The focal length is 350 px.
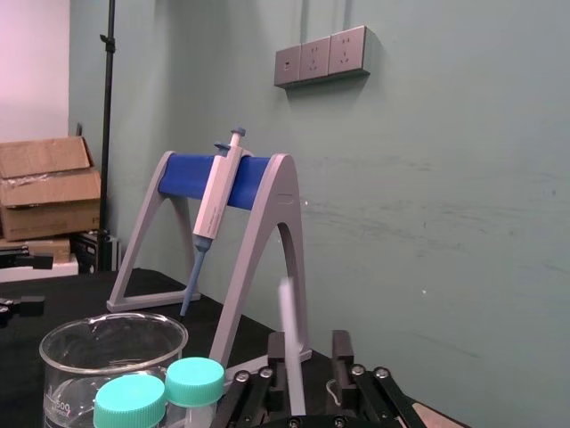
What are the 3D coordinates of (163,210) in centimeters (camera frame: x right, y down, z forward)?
(-52.1, -3.7, 146.0)

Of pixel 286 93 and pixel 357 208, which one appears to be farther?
pixel 286 93

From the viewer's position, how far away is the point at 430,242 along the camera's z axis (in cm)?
65.6

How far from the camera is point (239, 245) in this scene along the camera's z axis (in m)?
1.05

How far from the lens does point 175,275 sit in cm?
138.0

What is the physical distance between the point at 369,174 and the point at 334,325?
0.36 m

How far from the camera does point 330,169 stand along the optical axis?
2.685ft

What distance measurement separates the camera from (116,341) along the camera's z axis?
0.924 feet

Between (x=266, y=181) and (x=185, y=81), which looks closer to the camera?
(x=266, y=181)

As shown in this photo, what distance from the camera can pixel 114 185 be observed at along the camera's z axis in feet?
5.89

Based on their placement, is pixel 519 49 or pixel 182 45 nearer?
pixel 519 49

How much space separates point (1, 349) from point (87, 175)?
1.49 meters

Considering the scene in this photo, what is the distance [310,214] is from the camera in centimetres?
86.5

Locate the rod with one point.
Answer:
(287, 311)

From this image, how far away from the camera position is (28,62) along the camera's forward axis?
7.305ft

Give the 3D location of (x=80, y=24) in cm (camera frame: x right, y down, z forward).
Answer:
(-130.2, -122.3, 217.6)

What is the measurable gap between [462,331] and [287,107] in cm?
65.3

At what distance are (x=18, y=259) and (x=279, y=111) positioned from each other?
702mm
